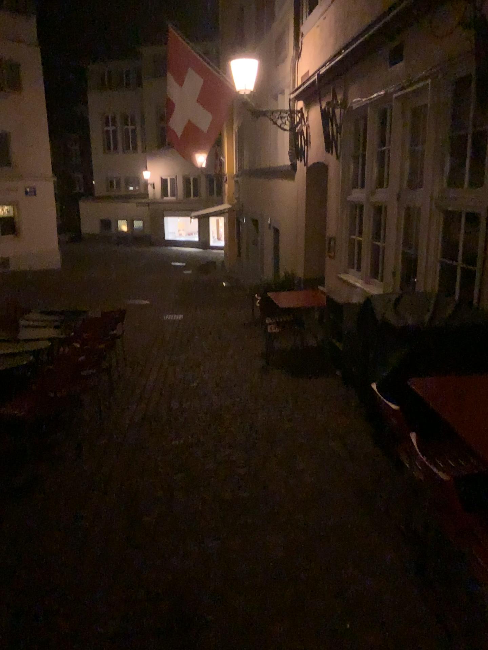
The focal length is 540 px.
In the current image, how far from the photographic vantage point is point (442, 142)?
4.67 meters

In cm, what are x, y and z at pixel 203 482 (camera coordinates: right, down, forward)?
(-25, 103, 340)

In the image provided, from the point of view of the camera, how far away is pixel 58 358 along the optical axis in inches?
145

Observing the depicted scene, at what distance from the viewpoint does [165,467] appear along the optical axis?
365 cm

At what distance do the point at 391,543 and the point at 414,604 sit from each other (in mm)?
448

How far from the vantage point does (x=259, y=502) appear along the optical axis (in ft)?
10.2

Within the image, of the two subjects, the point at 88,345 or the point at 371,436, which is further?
the point at 88,345

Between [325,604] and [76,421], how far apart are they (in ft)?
9.19

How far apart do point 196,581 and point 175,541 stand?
366 mm

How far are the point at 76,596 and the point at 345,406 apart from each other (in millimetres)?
2957

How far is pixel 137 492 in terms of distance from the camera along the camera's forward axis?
10.9ft

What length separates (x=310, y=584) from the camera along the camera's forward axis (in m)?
2.38

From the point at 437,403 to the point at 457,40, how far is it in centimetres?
316

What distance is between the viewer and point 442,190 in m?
4.66

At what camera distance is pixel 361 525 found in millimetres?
2838

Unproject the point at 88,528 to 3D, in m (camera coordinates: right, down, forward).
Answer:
(-0.83, 1.14, 2.93)

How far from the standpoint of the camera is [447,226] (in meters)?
4.64

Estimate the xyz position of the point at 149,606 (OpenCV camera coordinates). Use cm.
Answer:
(-39, 121, 226)

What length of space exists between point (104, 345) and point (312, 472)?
2.11 m
